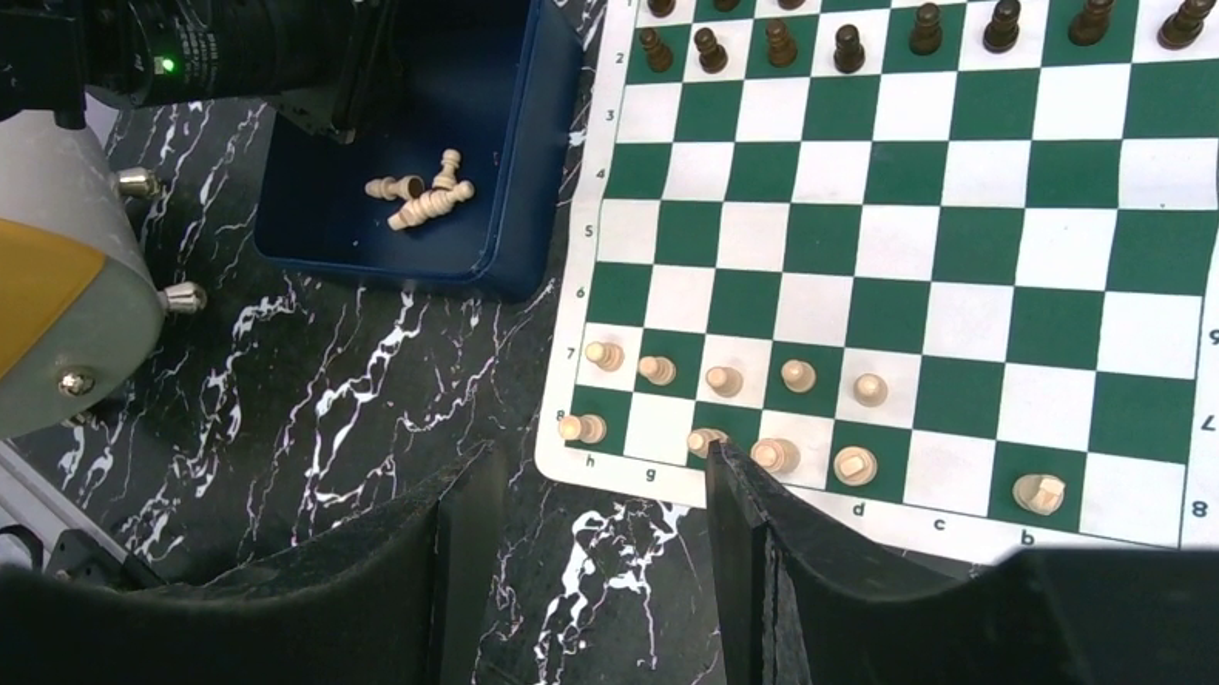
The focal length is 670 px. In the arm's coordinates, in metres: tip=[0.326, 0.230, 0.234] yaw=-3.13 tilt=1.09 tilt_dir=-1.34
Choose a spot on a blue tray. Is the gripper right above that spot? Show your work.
Blue tray: pixel (493, 68)
Going straight down, the gripper lands at: (777, 475)
Gap right in the image ~ -0.174 m
Gap up in the image ~ 0.269 m
Image right, in the arm's axes = (cos(yaw), sin(yaw)) = (cos(-3.13), sin(-3.13)) = (-1.000, -0.012)
Image up, in the arm's axes = (-sin(yaw), cos(yaw)) = (0.012, -1.000)
Move = gap right * image right + gap up * image up = -0.174 * (-1.000, -0.012) + 0.269 * (0.012, -1.000) = (0.177, -0.267) m
New position = tip + move = (0.326, 0.230) + (0.177, -0.267) = (0.503, -0.037) m
Distance to move = sqrt(0.177**2 + (-0.267)**2) = 0.320 m
Lined up (within 0.02 m)? 0.320 >= 0.02, so no
